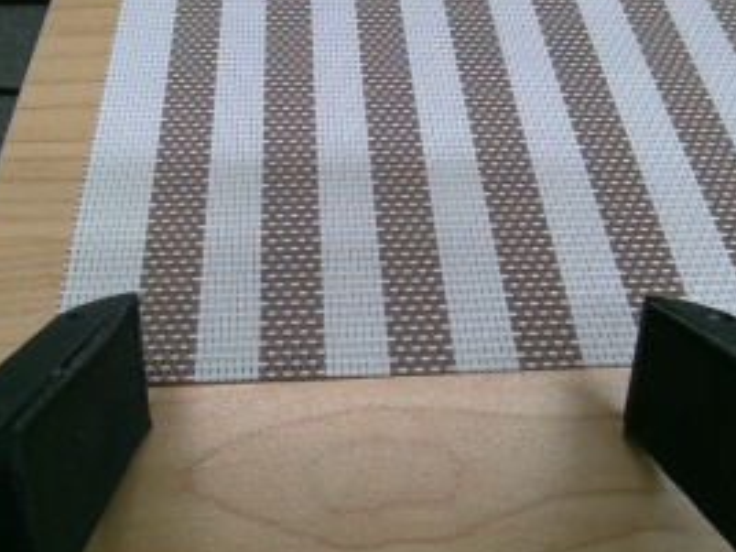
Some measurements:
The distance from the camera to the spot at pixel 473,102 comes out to 13.7 cm.
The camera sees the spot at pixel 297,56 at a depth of 14.3 cm.
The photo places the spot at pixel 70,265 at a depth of 11.1 cm.
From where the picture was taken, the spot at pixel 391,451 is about 9.7 cm away.
